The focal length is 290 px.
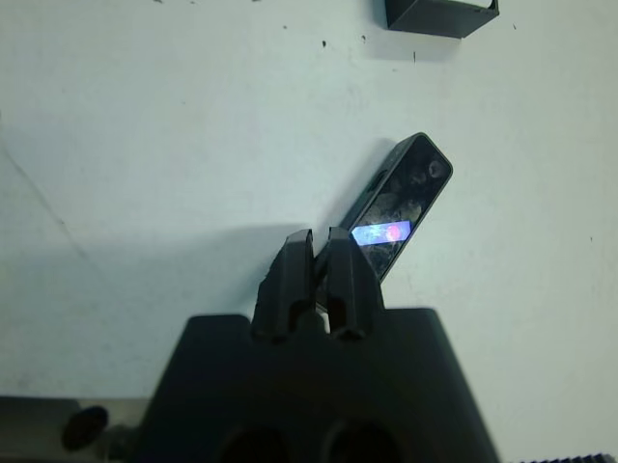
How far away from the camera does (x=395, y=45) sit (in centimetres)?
13.6

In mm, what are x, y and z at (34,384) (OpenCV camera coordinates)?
(-101, 48, 97)

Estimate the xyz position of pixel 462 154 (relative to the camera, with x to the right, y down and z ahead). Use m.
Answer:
(0.078, -0.051, 0.156)

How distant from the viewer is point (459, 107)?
0.152 metres

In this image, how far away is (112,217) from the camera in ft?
0.335

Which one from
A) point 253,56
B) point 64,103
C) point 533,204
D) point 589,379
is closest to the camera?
point 64,103

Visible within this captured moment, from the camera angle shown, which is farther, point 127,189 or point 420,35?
point 420,35

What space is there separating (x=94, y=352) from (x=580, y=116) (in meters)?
0.289

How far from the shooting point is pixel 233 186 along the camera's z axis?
0.117 m

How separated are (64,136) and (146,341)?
3.07 inches

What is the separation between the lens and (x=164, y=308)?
4.41 inches

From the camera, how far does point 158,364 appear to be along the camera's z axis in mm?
113

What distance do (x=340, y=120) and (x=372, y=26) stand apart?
0.046 meters

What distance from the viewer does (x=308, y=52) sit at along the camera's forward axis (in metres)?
0.121

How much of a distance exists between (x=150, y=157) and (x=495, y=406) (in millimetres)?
228

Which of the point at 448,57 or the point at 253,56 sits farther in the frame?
the point at 448,57

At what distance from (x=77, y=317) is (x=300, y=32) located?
0.141 m

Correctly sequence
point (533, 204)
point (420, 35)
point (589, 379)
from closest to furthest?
point (420, 35)
point (533, 204)
point (589, 379)

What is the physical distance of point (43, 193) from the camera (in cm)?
9.4

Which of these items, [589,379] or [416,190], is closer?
[416,190]

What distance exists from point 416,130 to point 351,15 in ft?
0.194

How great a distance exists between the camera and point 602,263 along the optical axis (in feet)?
0.669

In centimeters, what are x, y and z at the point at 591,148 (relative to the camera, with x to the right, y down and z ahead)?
(18.1, -6.6, 18.6)
